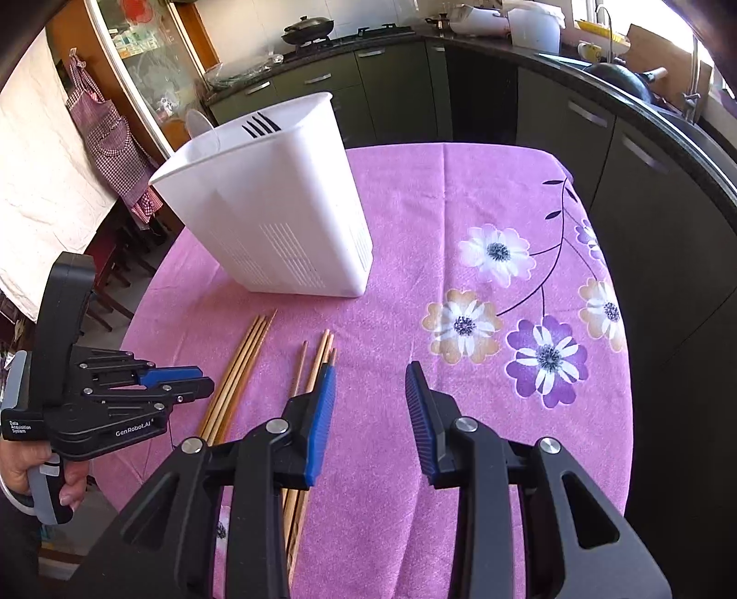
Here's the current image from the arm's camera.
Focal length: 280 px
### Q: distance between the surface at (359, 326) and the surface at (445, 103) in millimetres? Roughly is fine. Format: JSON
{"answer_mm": 1567}

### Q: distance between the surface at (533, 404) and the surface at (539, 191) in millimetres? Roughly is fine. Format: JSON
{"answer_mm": 243}

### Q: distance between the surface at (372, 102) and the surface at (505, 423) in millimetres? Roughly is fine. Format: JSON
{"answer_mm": 1730}

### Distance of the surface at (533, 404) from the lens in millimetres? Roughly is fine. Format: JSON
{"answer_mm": 165}

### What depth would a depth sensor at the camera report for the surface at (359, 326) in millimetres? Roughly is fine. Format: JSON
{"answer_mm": 231}

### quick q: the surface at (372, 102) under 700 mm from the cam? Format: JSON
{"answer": false}

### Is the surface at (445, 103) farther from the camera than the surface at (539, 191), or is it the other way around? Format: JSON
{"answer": "surface at (445, 103)"}

